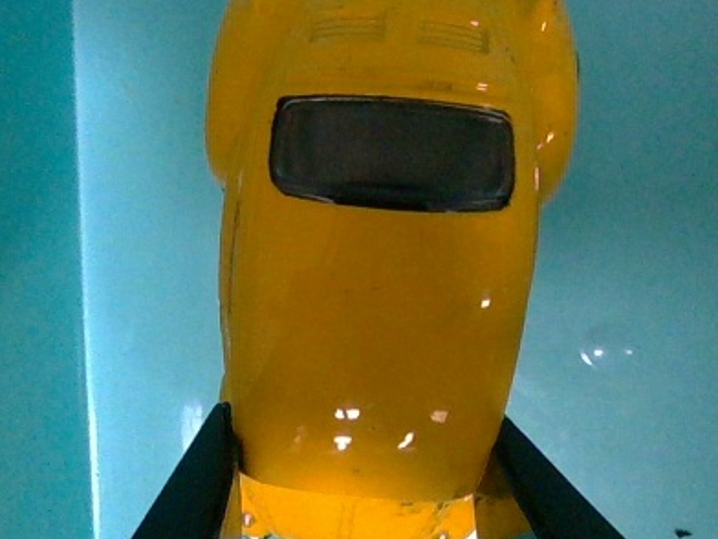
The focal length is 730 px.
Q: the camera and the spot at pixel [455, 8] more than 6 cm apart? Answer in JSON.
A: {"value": true}
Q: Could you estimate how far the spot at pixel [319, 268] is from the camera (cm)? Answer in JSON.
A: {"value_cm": 8.0}
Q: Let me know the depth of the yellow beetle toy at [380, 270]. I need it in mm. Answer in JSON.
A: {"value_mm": 80}
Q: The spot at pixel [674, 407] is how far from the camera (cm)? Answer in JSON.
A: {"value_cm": 15.0}
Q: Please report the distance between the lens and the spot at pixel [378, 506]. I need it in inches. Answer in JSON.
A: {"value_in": 3.5}
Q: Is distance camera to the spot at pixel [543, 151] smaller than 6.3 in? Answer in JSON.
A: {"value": true}
